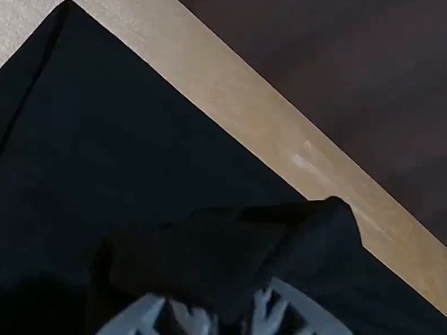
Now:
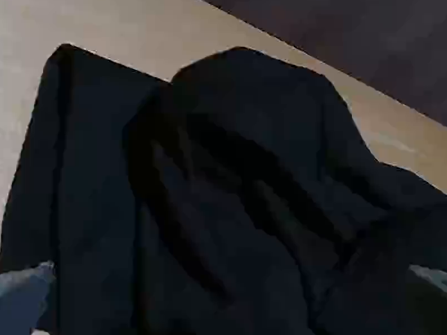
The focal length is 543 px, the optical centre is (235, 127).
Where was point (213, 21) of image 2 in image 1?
[207, 44]
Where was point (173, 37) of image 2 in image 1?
[169, 40]
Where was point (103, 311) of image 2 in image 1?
[21, 216]
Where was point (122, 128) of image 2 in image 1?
[94, 82]
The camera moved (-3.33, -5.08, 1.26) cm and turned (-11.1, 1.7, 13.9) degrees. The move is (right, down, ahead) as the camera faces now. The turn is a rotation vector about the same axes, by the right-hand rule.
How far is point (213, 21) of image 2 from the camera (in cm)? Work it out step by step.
In image 1: (207, 44)
Lens distortion: small
With the camera's turn undone = (207, 44) rotated by (11.1, -1.7, -13.9) degrees = (156, -56)
Shift in y = -56 - 21 = -77 px
Pixels from centre = -56 - 127 = -183 px
Depth = (focal length × move down - pixels from centre × move ahead) / shift = (543 × (-5.08) - (-183) × 1.26) / (-77) = (-2758.44 - (-230.58)) / (-77) = -2527.86 / (-77) = 32.8 cm
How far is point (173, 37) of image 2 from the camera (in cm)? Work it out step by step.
In image 1: (169, 40)
Lens distortion: small
With the camera's turn undone = (169, 40) rotated by (11.1, -1.7, -13.9) degrees = (116, -50)
Shift in y = -50 - 37 = -87 px
Pixels from centre = -50 - 127 = -177 px
Depth = (focal length × move down - pixels from centre × move ahead) / shift = (543 × (-5.08) - (-177) × 1.26) / (-87) = (-2758.44 - (-223.02)) / (-87) = -2535.42 / (-87) = 29.1 cm
